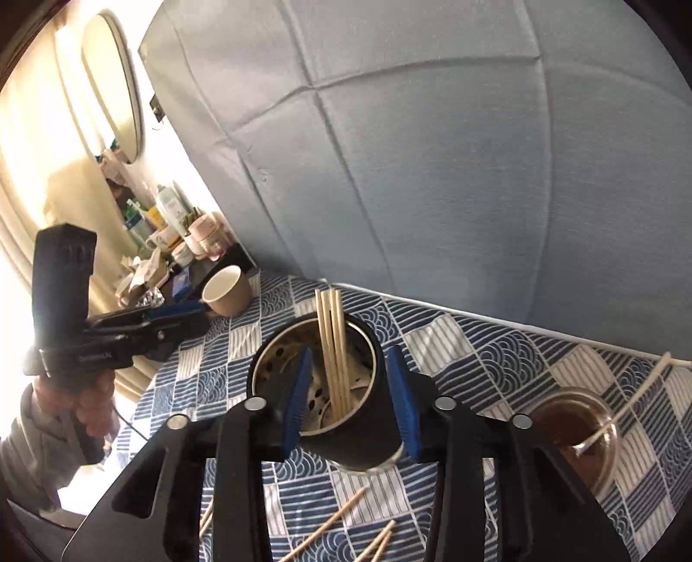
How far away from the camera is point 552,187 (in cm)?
15.7

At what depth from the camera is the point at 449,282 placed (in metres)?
0.318

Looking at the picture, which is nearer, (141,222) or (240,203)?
(240,203)

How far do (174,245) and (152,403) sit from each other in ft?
1.439

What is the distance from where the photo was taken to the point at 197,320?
0.177m

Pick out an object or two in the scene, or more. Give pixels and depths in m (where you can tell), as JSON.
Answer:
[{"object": "black utensil holder", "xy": [381, 432], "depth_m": 0.183}, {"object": "glass bowl", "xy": [575, 432]}]

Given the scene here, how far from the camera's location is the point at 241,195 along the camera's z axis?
1.405 feet

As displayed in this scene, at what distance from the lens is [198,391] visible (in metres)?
0.396

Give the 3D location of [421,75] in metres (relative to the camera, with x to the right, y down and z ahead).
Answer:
(0.059, -0.165, 0.152)

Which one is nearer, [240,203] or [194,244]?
[240,203]

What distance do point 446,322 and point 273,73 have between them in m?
0.377

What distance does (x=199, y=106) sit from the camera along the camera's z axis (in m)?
0.299

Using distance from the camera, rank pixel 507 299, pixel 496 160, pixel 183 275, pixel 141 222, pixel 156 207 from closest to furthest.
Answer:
pixel 496 160
pixel 507 299
pixel 183 275
pixel 156 207
pixel 141 222

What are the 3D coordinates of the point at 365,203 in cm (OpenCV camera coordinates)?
(2.2, -9.6, 29.5)

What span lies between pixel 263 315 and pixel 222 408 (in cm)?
19.1

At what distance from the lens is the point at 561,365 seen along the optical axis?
237 millimetres

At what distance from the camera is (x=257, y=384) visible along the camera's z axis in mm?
187

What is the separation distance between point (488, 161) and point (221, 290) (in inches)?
19.95
